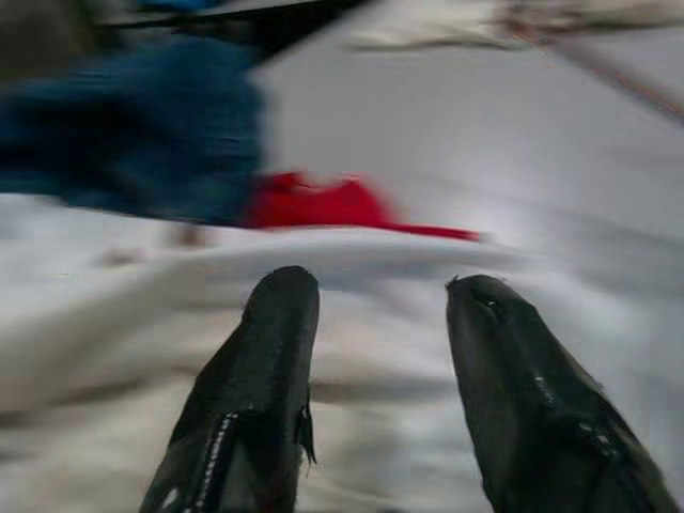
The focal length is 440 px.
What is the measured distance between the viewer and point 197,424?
5.9cm

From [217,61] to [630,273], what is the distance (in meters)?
0.283

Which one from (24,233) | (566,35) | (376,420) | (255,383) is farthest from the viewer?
(566,35)

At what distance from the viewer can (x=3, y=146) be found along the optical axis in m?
0.273

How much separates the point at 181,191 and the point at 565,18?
0.530m

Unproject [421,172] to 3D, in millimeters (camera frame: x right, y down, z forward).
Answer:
(67, -75, 383)

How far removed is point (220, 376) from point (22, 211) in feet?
0.831

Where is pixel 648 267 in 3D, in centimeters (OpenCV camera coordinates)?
(17.8, 0.6, 25.2)

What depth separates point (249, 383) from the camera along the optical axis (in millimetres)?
62

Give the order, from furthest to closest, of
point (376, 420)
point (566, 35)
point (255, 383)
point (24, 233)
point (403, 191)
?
1. point (566, 35)
2. point (403, 191)
3. point (24, 233)
4. point (376, 420)
5. point (255, 383)

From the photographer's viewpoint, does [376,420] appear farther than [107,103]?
No

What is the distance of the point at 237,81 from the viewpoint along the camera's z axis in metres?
0.274

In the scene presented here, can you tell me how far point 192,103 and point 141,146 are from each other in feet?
0.136

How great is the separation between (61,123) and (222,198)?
119mm

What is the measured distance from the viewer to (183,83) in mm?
267

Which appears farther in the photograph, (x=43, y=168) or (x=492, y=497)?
(x=43, y=168)

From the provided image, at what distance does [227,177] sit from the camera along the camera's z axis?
249 millimetres

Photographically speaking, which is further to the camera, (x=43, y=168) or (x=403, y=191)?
(x=403, y=191)

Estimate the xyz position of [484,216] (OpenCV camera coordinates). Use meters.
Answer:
(0.103, -0.030, 0.320)

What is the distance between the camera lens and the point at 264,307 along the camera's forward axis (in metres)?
0.078

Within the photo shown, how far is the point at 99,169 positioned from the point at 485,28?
0.518 meters

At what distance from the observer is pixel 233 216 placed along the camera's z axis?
24.0cm

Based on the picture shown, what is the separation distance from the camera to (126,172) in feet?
0.895
